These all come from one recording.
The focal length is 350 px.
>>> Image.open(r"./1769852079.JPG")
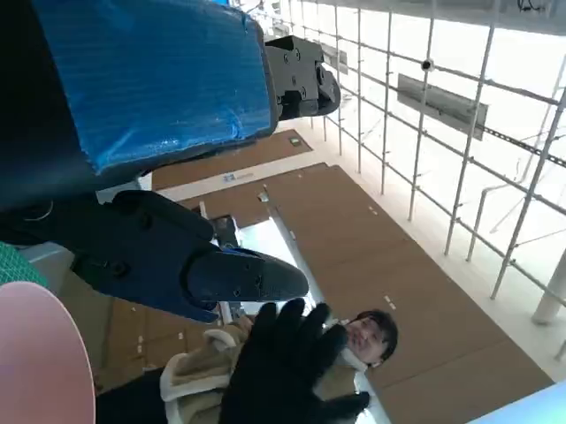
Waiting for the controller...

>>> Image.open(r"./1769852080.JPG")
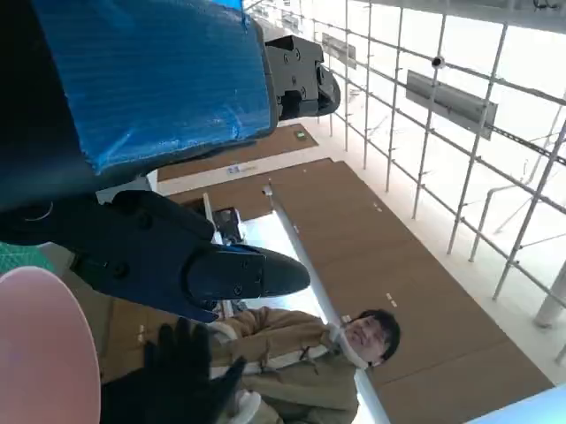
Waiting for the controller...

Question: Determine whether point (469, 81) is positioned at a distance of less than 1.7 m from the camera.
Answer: no

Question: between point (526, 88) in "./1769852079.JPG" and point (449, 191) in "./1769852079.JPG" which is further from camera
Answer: point (449, 191) in "./1769852079.JPG"

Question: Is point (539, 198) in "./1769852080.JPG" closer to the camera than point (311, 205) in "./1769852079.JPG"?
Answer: yes

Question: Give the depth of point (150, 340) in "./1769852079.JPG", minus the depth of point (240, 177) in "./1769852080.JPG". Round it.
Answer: -1.5 m

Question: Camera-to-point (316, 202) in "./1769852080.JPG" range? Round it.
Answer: 3.3 m

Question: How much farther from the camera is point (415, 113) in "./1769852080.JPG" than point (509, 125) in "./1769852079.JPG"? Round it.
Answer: 0.9 m

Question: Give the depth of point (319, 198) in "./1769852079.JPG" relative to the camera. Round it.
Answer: 3.4 m

